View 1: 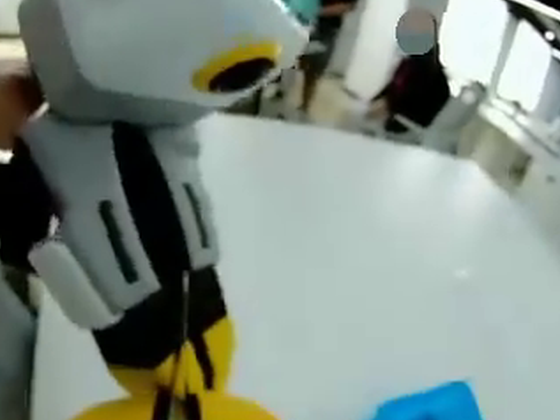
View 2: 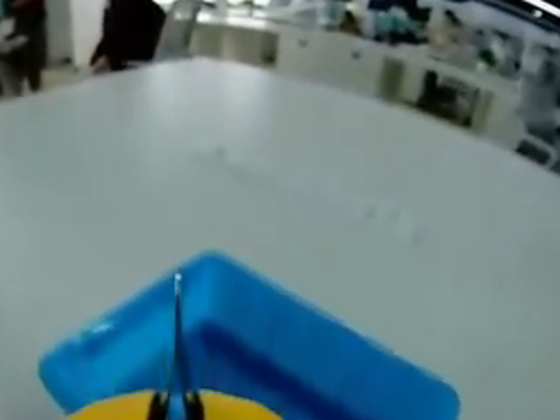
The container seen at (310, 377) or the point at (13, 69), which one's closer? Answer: container seen at (310, 377)
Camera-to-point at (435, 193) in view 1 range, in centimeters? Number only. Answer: 77.1
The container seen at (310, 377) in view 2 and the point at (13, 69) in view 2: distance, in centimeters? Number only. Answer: 234.5
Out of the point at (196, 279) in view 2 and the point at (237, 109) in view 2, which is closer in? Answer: point at (196, 279) in view 2
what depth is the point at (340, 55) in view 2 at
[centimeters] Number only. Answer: 234.8
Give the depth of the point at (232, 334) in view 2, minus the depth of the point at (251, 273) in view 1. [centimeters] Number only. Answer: -17.9
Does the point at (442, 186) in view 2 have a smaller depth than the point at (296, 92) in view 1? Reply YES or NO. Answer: YES
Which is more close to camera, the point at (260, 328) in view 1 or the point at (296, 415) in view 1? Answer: point at (296, 415) in view 1
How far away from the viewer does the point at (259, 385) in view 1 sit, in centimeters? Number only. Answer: 29.6
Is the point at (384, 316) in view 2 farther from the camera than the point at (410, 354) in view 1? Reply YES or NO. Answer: NO
